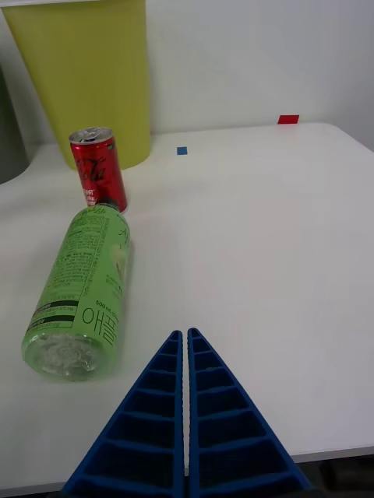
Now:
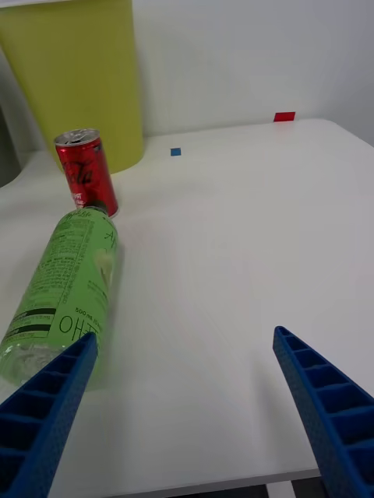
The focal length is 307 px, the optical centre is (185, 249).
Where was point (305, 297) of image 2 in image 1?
[307, 296]
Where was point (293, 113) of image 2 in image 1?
[297, 117]
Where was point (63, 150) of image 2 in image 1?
[77, 148]
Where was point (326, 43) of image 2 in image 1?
[333, 49]
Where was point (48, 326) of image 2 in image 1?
[72, 317]
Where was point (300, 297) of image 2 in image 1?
[303, 296]
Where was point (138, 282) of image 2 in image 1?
[148, 278]
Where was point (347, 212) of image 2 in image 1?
[348, 216]
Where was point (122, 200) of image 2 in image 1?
[131, 197]
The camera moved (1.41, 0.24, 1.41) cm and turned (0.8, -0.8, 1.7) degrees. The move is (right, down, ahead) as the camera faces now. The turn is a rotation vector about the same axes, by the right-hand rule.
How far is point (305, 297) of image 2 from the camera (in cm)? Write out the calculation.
Same point in image 1: (307, 296)
Lens distortion: small
Corrected for the turn = (307, 296) rotated by (-0.8, 0.8, -1.7) degrees = (314, 297)
Parallax in x = 314 − 305 = 9 px, too small to triangulate
Depth by eye ≈ 27.1 cm
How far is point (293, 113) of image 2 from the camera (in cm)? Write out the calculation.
Same point in image 1: (297, 117)
Lens distortion: small
Corrected for the turn = (297, 117) rotated by (-0.8, 0.8, -1.7) degrees = (297, 118)
Parallax in y = 118 − 113 = 5 px, too small to triangulate
Depth by eye ≈ 64.3 cm
